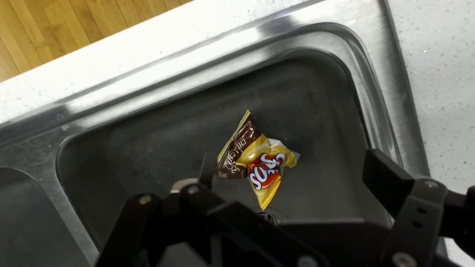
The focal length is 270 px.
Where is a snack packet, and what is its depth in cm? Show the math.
Location: (254, 156)
Endpoints: (229, 140), (281, 179)
Size in pixels = √((281 − 229)² + (179 − 140)²) = 65 px
True size ≈ 9.7 cm
Distance from the camera = focal length × true size / size in pixels = 270 × 9.7 / 65 = 40.3 cm
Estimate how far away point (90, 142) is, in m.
0.34
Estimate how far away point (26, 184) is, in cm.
38.6
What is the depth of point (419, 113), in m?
0.29
